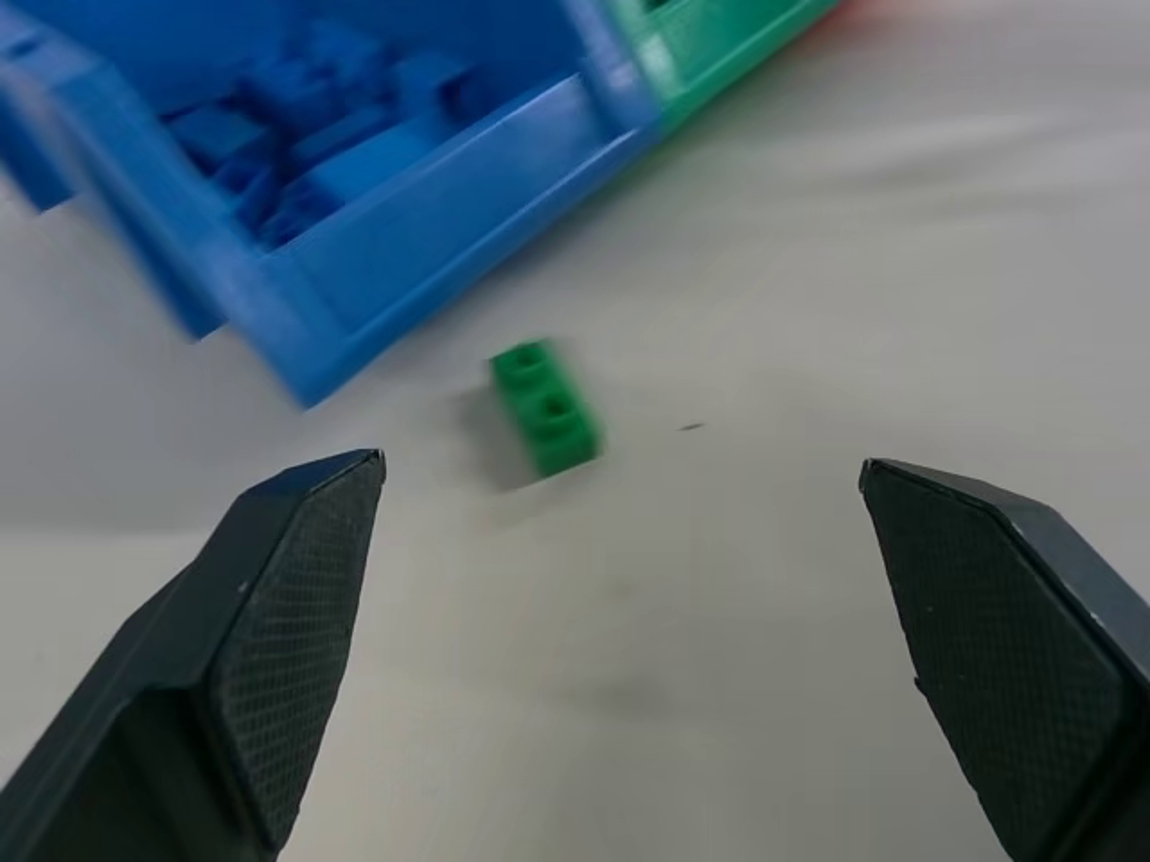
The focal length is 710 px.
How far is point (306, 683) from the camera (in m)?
0.073
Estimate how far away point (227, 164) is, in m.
0.229
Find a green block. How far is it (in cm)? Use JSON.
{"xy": [557, 426], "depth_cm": 16.9}
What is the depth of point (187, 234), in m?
0.151
